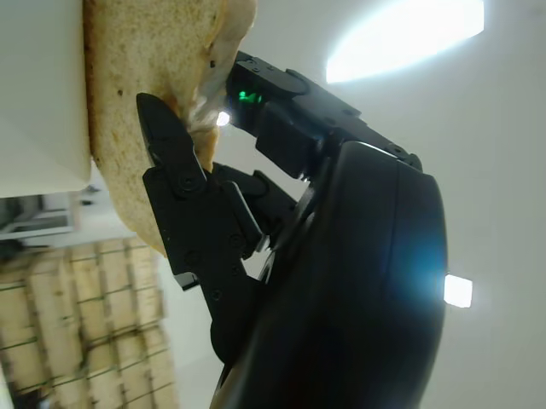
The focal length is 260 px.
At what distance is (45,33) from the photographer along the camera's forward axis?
10.1 cm

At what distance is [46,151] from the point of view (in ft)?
0.417

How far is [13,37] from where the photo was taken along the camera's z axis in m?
0.097

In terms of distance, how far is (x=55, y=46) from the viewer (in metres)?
0.105

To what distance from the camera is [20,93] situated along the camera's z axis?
108mm

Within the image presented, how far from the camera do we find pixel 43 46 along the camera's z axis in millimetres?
104

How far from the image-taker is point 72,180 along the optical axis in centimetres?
14.4

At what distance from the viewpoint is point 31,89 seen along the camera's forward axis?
0.110m
